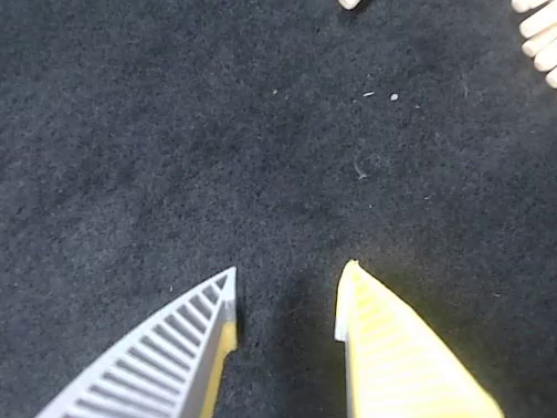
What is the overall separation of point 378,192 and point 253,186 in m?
0.035

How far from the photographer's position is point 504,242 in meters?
0.135

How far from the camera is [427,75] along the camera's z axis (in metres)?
0.143

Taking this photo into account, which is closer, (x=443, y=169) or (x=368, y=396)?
(x=368, y=396)

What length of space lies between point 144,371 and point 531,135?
0.115 m

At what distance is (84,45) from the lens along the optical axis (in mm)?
157

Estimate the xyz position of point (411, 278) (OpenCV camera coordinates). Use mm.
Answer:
(36, 19, 137)

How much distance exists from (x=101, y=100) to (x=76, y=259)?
0.049 meters

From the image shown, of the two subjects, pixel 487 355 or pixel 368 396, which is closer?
pixel 368 396

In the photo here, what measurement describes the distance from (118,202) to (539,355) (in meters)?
0.123

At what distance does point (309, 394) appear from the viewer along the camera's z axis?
137 mm

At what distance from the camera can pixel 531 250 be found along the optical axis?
0.441 ft

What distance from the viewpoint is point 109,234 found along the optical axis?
0.489 ft

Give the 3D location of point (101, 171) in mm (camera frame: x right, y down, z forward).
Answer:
(-54, -11, 152)

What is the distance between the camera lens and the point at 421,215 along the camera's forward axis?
0.455 feet

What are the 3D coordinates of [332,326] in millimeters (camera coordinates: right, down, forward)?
(15, 32, 138)

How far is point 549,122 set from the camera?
0.451 feet

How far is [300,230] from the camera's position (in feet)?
0.467

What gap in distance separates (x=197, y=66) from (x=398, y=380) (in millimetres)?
107

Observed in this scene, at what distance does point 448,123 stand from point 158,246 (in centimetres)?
8.9
